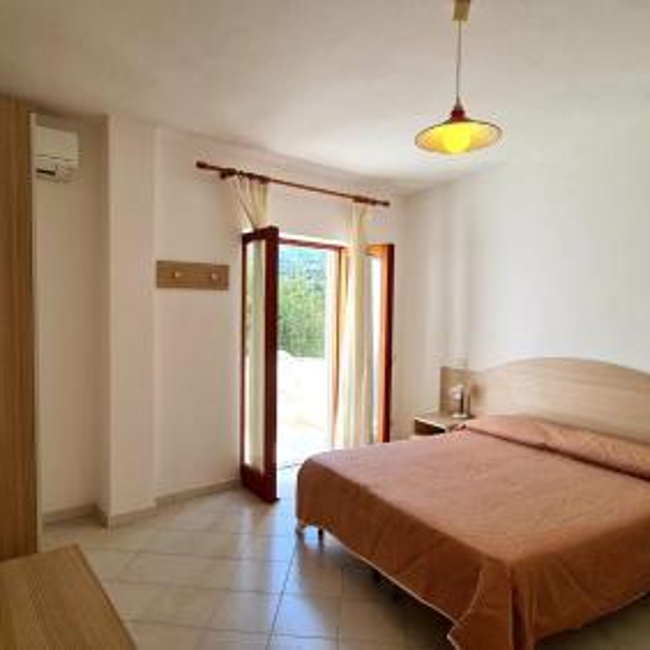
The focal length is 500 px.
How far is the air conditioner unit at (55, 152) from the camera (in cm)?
293.6
